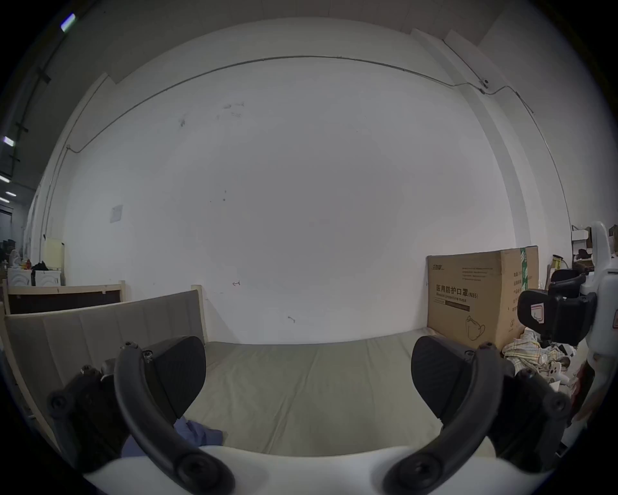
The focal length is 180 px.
Query: Give the 3D distance separating point column 343, row 308 and point column 365, row 162.
Result: 95.3 cm
Query: Give me the depth of point column 365, row 162.
Result: 111.3 cm
Query: What's the distance from my viewpoint to point column 401, row 202?
Result: 109.0 cm
Query: From this vantage point, how far off is point column 232, row 165?
Result: 111.7 cm
Query: Tell me the distance from the viewpoint to point column 343, row 308.
Result: 103.6 cm
Query: What's the z-distance of point column 396, row 159 from the camera?
Result: 111.6 cm
Query: How far apart are point column 396, row 159 and point column 354, row 298 in real space, point to point?
Result: 100.3 cm
